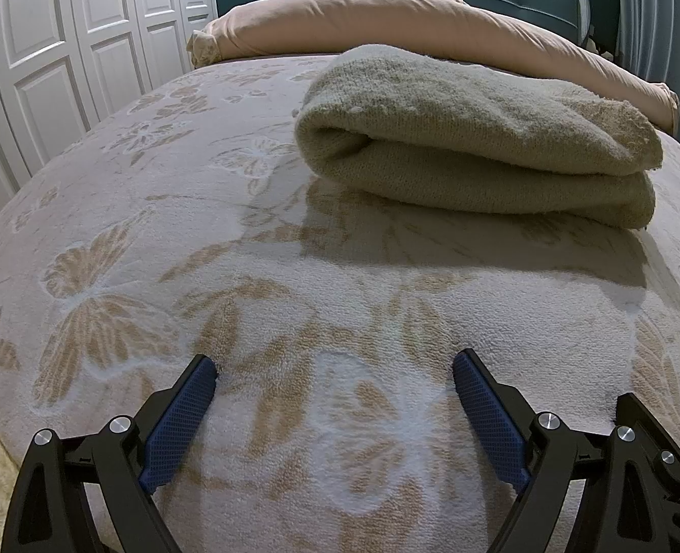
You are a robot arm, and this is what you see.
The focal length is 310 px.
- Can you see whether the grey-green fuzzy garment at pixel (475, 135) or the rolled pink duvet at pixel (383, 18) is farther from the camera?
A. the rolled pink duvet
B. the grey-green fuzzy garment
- A
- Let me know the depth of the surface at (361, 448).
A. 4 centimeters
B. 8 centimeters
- B
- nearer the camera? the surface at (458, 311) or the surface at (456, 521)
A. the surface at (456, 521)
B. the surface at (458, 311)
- A
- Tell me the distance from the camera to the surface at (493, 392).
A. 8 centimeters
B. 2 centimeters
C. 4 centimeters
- A
